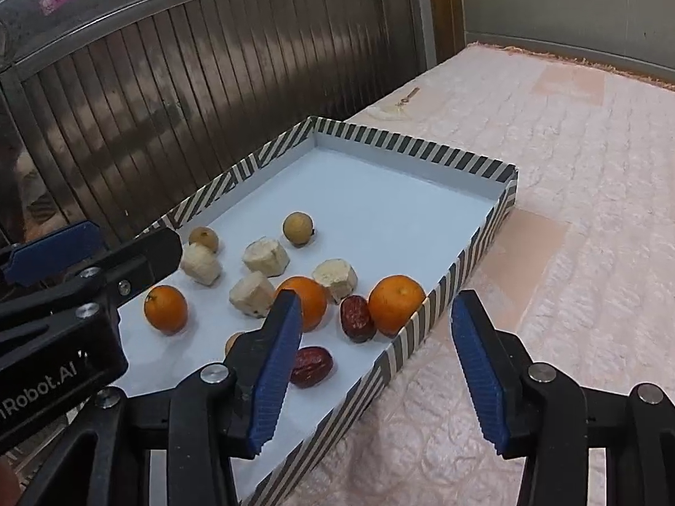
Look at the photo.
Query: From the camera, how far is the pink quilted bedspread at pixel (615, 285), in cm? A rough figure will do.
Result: Its depth is about 21 cm.
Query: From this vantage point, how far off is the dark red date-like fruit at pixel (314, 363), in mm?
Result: The dark red date-like fruit at pixel (314, 363) sits about 191 mm away.
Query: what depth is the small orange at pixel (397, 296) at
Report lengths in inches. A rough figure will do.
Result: Around 8 in.
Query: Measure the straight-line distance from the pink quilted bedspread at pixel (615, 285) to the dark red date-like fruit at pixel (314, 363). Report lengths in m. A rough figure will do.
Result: About 0.20 m, straight-line.
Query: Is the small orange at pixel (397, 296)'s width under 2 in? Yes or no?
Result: yes
